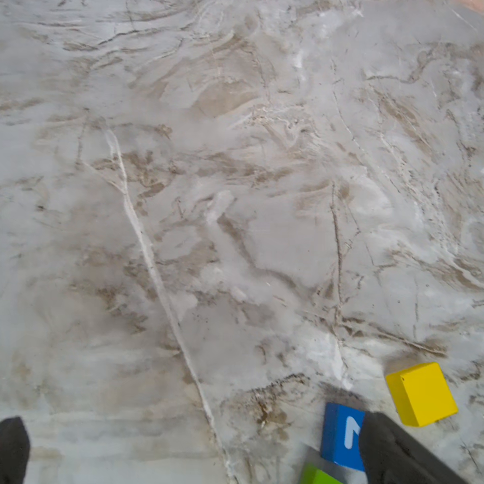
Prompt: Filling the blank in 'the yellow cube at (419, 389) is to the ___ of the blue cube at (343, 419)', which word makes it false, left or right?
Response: left

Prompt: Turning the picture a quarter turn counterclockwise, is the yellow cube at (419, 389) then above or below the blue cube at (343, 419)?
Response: above

